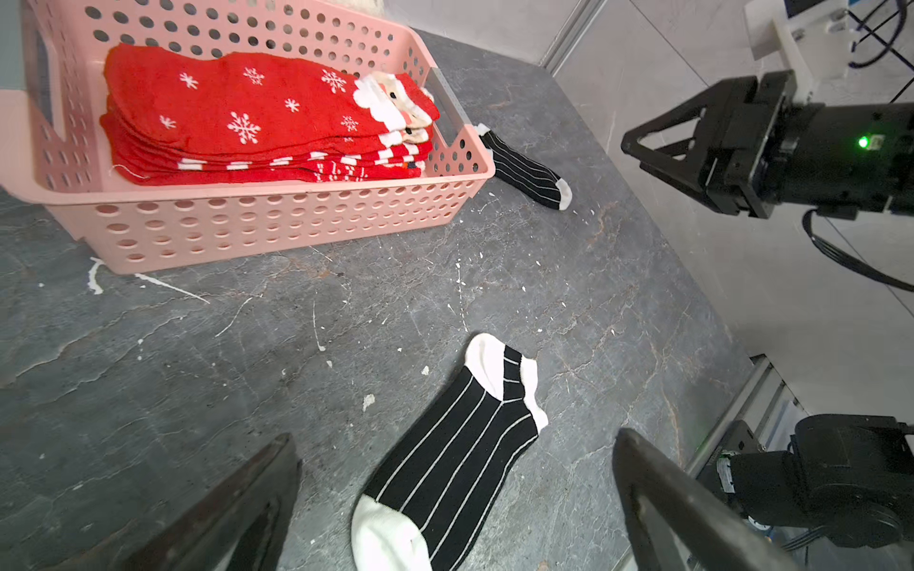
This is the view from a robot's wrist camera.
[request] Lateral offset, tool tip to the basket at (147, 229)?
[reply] It's 173mm to the left.
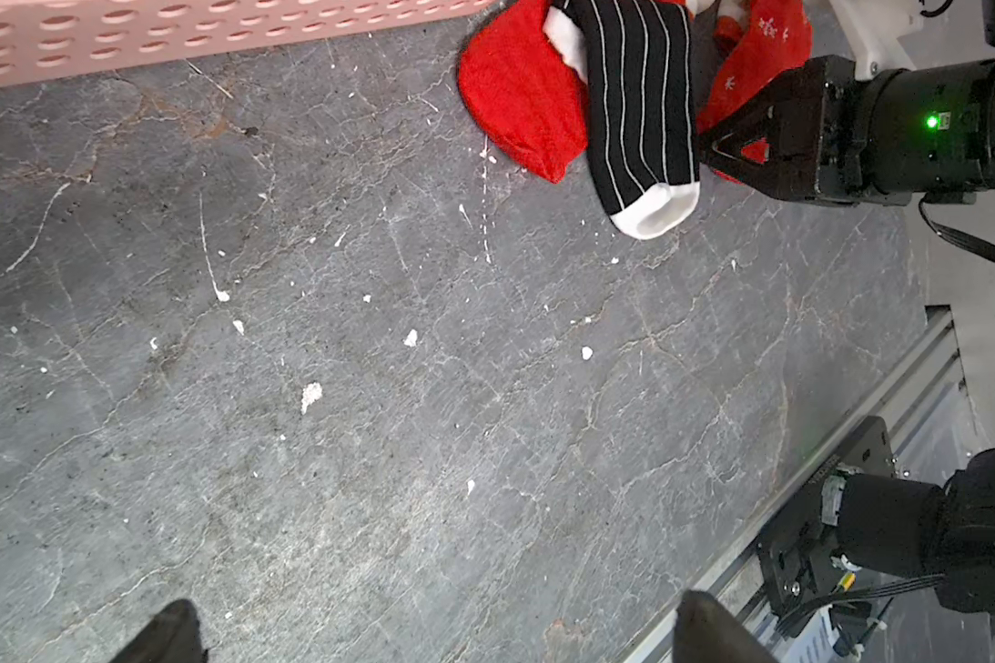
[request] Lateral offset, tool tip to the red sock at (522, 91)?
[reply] It's 43mm to the right.
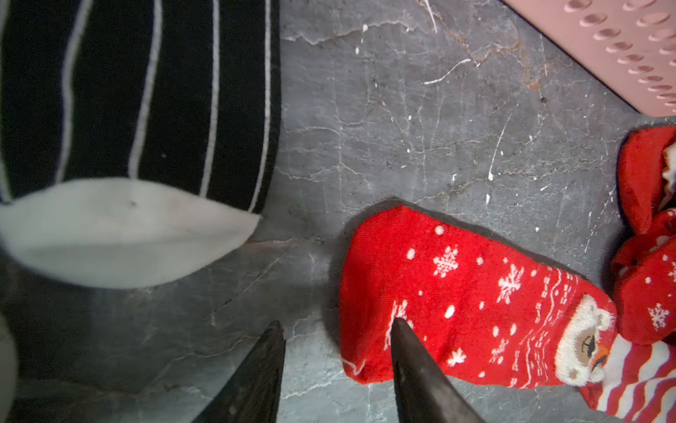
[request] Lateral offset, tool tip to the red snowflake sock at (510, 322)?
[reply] It's 103mm to the right.
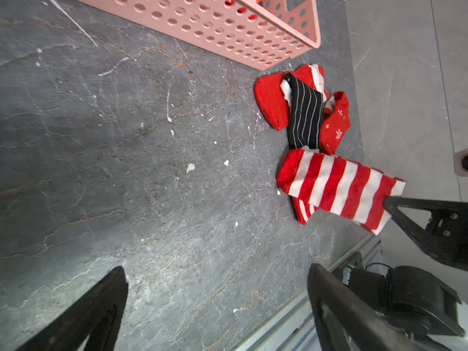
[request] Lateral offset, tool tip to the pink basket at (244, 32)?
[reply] It's 28mm to the right.
